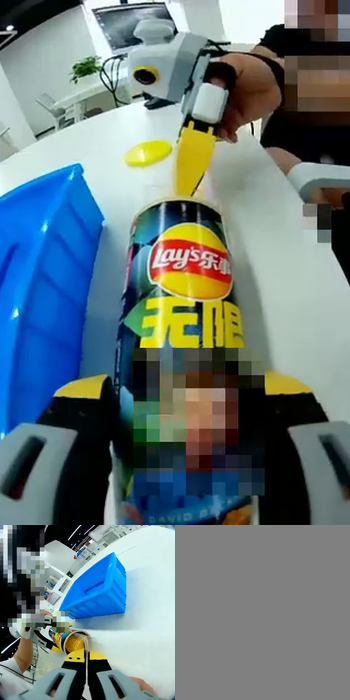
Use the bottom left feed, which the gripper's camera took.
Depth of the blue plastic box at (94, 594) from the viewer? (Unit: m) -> Looks like 0.117 m.
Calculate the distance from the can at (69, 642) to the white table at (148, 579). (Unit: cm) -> That's roughly 22.2 cm.
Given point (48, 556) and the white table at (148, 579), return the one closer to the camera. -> the white table at (148, 579)
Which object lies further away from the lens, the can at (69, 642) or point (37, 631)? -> The farther one is point (37, 631).
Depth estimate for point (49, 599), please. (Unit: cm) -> I'd say 125.9 cm.
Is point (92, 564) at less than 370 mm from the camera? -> No
